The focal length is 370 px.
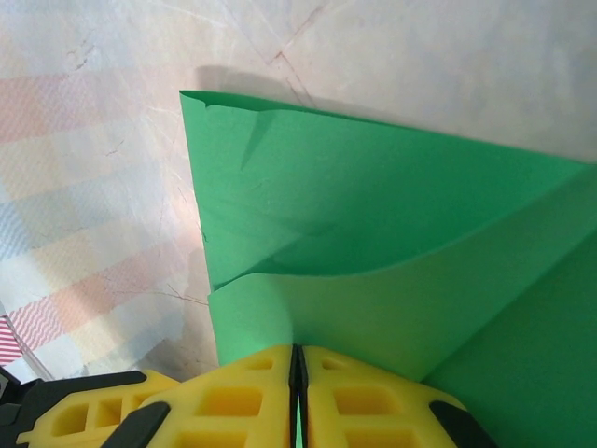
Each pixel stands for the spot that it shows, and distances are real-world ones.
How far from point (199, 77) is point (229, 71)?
0.010m

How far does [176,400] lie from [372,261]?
0.139 ft

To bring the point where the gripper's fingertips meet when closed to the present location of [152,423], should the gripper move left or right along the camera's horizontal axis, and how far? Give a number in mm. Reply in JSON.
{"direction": "left", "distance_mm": 24}

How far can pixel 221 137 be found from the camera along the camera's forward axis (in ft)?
0.253

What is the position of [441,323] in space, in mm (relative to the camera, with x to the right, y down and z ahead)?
(25, 16, 61)

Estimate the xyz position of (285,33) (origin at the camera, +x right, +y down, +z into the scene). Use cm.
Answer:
(-0.1, -3.2, 6.2)

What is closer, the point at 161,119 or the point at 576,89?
the point at 576,89

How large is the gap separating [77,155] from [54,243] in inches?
3.89

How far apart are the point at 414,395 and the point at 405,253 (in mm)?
26

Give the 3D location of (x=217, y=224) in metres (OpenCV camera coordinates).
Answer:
(-0.019, 0.000, 0.092)

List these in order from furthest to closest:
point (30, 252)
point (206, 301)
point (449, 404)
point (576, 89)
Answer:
1. point (30, 252)
2. point (206, 301)
3. point (449, 404)
4. point (576, 89)

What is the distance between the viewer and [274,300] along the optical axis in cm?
8.8

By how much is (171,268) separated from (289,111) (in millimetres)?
80

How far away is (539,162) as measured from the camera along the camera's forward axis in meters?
0.044

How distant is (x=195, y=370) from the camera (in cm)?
14.5

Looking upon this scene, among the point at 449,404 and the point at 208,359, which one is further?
the point at 208,359

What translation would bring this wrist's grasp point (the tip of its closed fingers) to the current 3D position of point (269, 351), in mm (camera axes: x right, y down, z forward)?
(-7, -6, -9)

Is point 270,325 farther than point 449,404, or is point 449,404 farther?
point 270,325

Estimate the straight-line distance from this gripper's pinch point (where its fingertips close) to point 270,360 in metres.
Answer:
0.016

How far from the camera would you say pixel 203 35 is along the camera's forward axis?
0.074 m

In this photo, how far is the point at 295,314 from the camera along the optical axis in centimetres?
8.5

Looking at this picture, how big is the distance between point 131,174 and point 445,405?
0.350ft

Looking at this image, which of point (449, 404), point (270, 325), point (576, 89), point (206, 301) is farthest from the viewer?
point (206, 301)

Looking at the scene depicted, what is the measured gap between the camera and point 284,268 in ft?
0.271

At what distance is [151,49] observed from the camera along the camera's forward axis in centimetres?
8.6

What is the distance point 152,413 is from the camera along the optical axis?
0.060m

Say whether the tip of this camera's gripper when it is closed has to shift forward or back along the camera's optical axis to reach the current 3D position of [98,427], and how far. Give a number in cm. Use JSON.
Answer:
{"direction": "forward", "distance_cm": 2.9}
